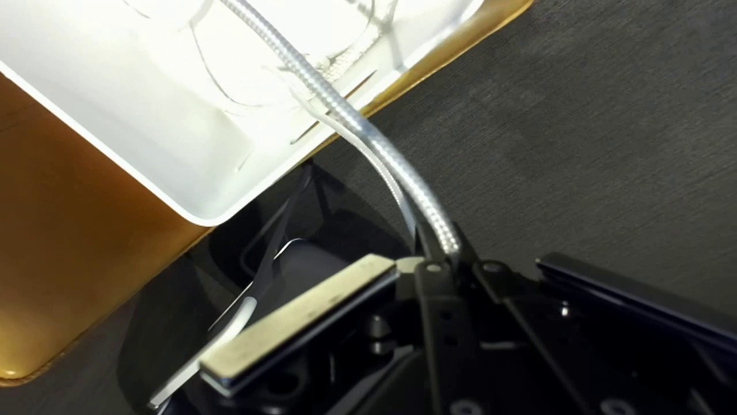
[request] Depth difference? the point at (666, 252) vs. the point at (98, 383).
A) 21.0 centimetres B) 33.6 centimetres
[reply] B
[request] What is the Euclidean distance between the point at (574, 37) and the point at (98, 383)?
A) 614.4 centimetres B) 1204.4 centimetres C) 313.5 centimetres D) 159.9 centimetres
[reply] D
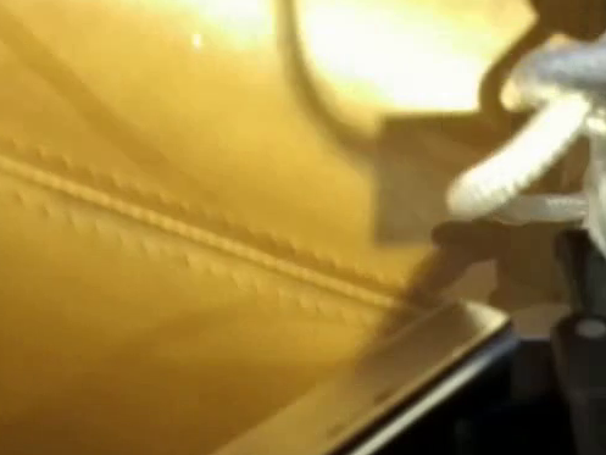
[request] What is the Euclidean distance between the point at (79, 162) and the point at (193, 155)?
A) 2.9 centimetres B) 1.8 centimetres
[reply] A
